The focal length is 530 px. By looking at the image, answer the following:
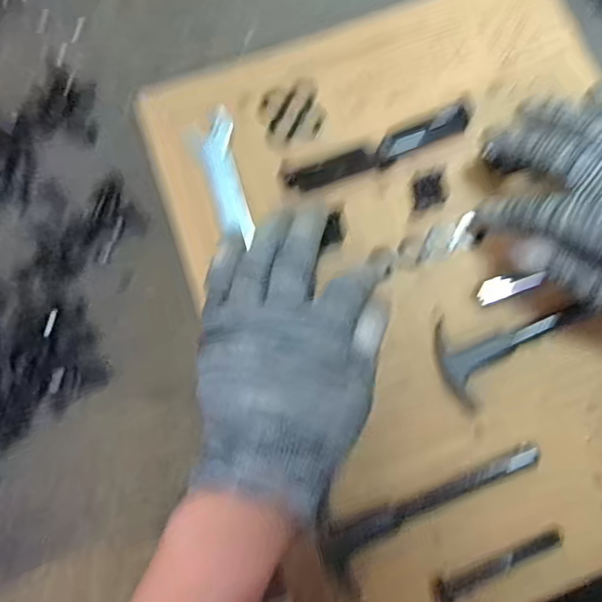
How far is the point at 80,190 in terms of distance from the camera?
38.2 centimetres

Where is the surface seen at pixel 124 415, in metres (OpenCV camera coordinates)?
(-0.101, 0.065, 0.370)

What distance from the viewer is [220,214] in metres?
0.35

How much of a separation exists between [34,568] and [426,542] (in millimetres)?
227

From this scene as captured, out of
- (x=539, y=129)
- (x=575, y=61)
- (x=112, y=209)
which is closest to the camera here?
(x=539, y=129)

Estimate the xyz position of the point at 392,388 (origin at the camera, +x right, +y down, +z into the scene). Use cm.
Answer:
(5.8, 5.1, 33.0)

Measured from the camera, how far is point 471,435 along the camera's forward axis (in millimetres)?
322

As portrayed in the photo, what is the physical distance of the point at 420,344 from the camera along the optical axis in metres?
0.33

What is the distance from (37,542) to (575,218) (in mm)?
359

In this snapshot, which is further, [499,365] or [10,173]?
[10,173]

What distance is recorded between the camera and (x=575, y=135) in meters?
0.25

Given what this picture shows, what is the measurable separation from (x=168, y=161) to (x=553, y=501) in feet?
1.04

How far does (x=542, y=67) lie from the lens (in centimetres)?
32.0

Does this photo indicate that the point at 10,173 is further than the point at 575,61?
Yes

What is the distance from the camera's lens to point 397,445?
0.33 metres

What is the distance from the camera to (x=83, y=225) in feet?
1.25

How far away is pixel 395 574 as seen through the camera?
1.033 feet

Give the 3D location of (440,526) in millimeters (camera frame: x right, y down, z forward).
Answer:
(84, 126, 318)

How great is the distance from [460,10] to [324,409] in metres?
0.28

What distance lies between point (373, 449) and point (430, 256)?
4.74 inches

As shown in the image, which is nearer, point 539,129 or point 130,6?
point 539,129

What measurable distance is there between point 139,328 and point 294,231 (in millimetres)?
135

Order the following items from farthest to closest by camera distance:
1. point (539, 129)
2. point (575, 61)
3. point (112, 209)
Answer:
1. point (112, 209)
2. point (575, 61)
3. point (539, 129)
